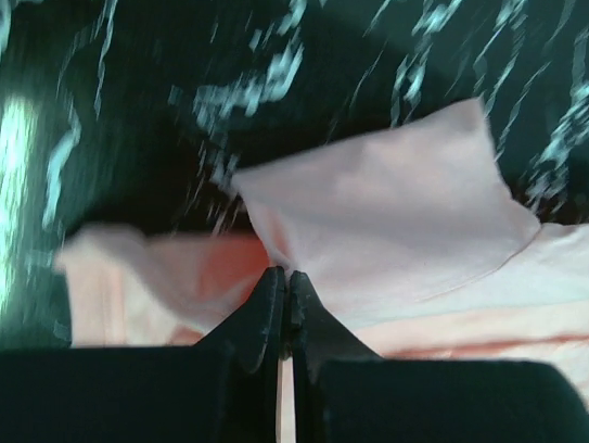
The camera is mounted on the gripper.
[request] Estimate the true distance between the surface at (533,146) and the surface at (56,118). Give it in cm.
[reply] approx. 33.1 centimetres
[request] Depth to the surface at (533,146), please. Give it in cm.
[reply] approx. 33.3 centimetres
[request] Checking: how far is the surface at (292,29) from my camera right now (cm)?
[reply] approx. 23.1 centimetres
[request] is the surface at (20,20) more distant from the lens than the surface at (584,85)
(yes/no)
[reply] no
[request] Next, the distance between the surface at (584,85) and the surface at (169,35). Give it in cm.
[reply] approx. 31.7 centimetres
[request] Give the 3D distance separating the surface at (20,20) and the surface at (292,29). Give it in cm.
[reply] approx. 12.9 centimetres
